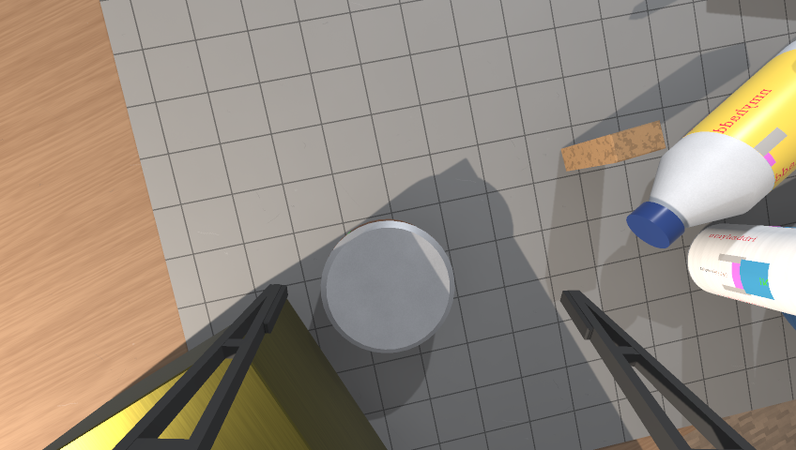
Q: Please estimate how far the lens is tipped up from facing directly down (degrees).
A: 5°
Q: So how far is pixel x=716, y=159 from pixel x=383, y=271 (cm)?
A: 21.1 centimeters
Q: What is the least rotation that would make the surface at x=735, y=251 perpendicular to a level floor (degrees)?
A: 0°
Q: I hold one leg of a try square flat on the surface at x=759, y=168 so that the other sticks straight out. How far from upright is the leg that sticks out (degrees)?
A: 0°
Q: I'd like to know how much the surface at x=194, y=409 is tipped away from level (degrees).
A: 0°
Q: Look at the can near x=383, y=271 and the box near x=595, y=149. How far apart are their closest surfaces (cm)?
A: 10.9 centimeters
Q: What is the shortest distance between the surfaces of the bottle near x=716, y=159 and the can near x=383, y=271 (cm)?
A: 12.5 centimeters
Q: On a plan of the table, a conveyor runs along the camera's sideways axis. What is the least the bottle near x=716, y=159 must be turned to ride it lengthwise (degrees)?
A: 41°
